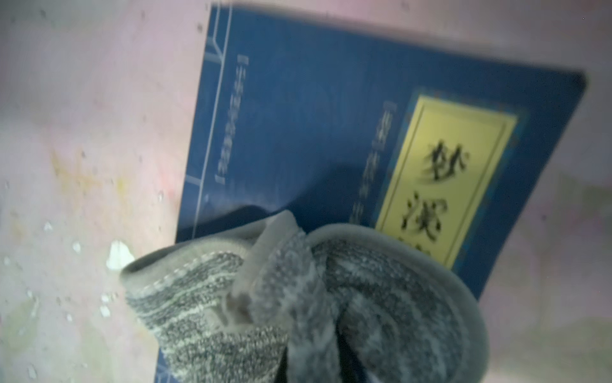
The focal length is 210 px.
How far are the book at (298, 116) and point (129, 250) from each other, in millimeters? 120
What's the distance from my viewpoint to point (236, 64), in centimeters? 9.7
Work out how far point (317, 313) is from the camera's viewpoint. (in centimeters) 7.0
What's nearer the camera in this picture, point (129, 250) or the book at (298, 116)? book at (298, 116)
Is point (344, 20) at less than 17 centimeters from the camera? yes
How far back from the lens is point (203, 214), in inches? 4.3
